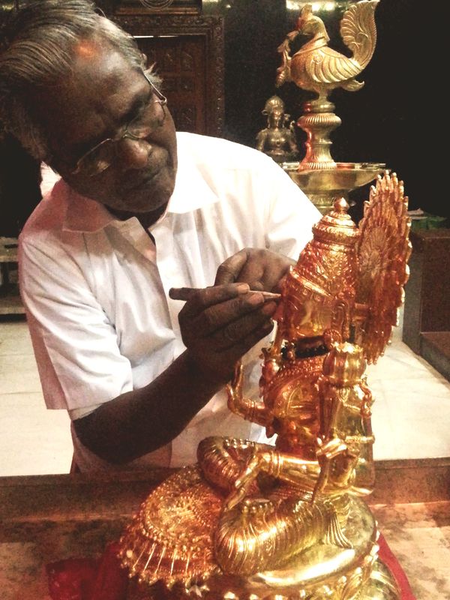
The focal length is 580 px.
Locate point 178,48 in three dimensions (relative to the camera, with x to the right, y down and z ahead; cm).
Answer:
(-37, -196, 455)

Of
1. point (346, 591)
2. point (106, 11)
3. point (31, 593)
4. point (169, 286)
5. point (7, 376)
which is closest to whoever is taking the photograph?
point (346, 591)

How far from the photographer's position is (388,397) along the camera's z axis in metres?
3.13

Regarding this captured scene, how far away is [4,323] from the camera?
4.61 m

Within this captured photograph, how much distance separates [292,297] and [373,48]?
2546 mm

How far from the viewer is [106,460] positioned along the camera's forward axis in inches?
48.1

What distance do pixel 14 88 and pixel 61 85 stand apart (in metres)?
0.09

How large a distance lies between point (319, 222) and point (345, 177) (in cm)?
222

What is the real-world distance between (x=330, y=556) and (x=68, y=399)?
22.9 inches

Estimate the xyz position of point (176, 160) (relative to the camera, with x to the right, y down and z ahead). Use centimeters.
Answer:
(-9, -25, 105)

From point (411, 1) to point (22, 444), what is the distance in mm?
4158

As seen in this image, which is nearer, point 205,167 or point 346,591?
point 346,591

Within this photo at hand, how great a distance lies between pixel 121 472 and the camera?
3.97 ft

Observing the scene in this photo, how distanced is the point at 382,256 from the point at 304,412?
265 mm

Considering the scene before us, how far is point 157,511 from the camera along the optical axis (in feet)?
2.97

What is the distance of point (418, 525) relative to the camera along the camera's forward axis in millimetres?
1141

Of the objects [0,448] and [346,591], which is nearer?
[346,591]

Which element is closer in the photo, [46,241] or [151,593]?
[151,593]

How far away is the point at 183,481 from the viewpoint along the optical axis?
0.97m

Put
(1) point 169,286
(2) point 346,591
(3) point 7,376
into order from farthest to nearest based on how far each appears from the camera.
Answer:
(3) point 7,376 → (1) point 169,286 → (2) point 346,591

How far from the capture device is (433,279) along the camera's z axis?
350cm

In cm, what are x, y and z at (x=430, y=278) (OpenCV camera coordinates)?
(123, -13, 349)

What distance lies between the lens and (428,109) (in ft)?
15.3
